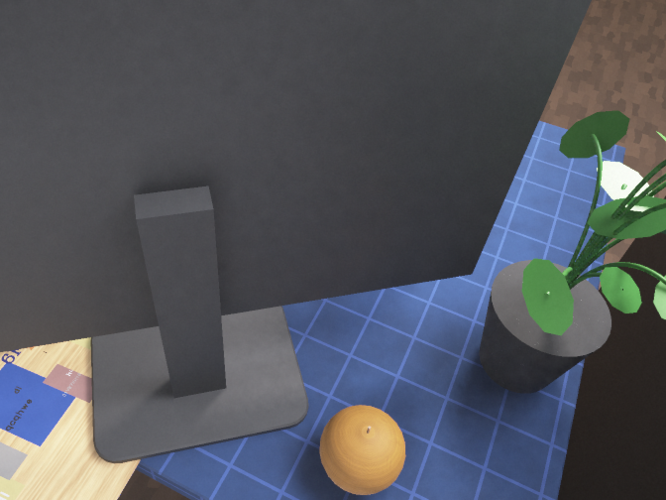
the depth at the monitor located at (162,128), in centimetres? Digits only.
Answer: 40.2
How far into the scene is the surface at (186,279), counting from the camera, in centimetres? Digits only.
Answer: 48.5
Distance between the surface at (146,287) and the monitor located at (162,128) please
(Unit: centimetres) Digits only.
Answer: 17.1
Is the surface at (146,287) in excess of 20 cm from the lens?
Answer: yep
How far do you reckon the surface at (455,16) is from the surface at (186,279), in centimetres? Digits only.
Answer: 27.9
